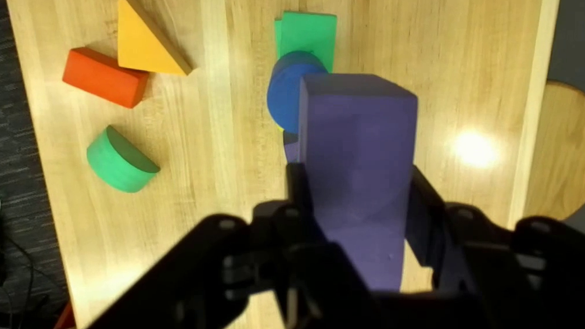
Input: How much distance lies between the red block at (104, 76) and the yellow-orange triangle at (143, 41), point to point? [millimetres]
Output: approx. 56 mm
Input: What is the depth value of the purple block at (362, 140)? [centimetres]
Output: approx. 15.1 cm
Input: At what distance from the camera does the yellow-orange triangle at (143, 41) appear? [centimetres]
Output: approx. 42.8 cm
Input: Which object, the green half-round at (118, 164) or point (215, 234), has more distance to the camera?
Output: the green half-round at (118, 164)
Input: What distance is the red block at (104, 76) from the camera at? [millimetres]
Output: approx. 435 mm
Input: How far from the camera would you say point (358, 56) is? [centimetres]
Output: approx. 48.6 cm
